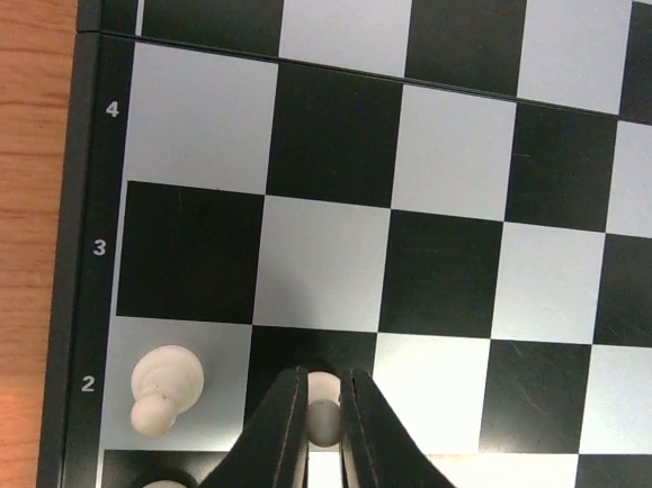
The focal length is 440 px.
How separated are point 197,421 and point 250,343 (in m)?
0.022

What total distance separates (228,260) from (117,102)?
4.4 centimetres

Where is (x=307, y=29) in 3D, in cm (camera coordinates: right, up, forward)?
(-0.4, 5.2, 10.5)

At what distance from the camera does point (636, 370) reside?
0.128 meters

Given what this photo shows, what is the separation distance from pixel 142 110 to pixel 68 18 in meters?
0.037

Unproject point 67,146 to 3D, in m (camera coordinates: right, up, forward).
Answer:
(-0.059, 0.022, 0.098)

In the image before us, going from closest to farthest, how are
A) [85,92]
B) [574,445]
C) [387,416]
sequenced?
[387,416], [85,92], [574,445]

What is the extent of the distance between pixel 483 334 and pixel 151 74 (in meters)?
0.105

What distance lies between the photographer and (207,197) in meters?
0.103

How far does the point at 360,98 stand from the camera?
0.356 feet

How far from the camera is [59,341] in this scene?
0.100m

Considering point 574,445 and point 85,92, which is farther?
point 574,445

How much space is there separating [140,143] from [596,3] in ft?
0.411

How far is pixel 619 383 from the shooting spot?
12.7 cm

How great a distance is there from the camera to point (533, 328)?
0.121m

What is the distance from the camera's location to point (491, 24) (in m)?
0.114

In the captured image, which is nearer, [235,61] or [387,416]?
[387,416]

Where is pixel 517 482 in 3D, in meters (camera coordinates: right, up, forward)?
(0.053, -0.066, 0.123)

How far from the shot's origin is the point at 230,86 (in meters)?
0.103

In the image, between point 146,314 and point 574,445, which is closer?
point 146,314

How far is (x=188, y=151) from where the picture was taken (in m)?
0.102

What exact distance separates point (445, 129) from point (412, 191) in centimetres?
1.8

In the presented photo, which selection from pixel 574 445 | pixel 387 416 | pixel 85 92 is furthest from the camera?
pixel 574 445
